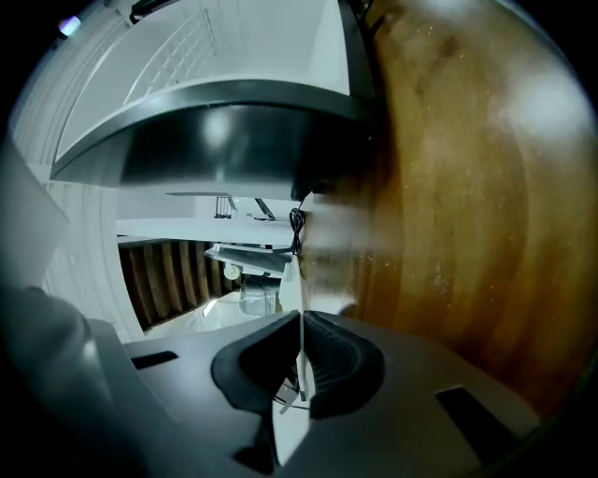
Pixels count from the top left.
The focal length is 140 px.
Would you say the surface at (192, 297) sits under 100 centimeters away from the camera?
no
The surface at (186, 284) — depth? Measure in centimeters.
About 279.6 centimeters.
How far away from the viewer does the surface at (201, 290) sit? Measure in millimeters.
Maybe 3189 millimeters.
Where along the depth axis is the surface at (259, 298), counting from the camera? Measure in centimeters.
Somewhere near 270.5 centimeters.
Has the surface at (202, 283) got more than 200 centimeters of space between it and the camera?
yes
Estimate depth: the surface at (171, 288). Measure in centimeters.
Its depth is about 246.3 centimeters.
